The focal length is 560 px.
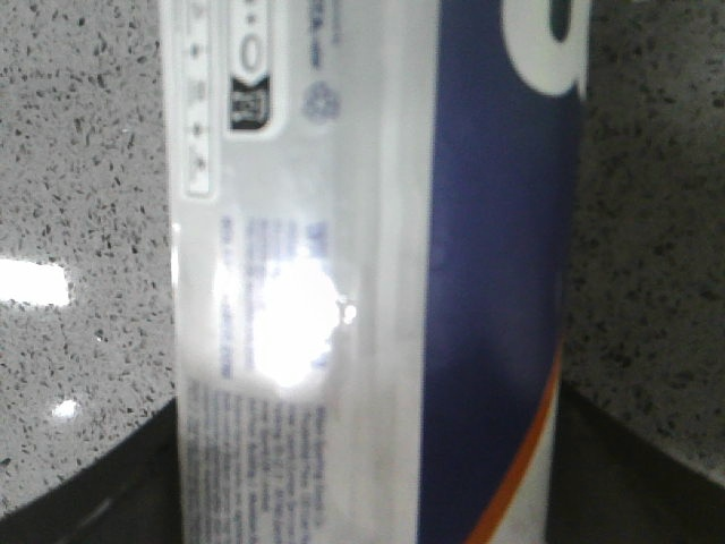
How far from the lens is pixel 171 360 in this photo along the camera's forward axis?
0.17 m

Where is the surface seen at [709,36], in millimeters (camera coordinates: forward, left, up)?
(122, -76, 48)

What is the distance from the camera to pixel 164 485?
0.08 metres

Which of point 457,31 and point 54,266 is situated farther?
point 54,266

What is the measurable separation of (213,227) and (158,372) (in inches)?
4.69

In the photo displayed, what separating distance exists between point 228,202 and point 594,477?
0.200 feet

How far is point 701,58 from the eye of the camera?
0.402 ft

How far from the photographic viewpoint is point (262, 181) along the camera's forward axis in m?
0.07

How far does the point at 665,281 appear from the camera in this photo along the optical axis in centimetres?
13.1

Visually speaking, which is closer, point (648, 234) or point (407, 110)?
point (407, 110)

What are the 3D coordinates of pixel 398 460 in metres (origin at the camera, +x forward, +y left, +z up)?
(0.076, -0.005, -0.028)

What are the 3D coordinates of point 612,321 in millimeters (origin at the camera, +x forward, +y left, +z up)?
(136, -61, -15)

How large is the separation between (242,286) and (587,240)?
0.10 meters

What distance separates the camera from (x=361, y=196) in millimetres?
70

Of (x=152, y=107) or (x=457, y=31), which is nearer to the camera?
(x=457, y=31)

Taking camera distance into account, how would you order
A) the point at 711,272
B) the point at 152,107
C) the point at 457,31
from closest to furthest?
the point at 457,31
the point at 711,272
the point at 152,107

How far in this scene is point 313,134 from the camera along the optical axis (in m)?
0.07

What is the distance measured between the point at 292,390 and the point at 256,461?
0.42 inches

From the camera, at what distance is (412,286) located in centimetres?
7.2

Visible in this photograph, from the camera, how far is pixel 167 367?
6.84 inches

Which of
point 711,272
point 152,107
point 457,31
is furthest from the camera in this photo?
point 152,107

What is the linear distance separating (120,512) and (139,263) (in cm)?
11.1
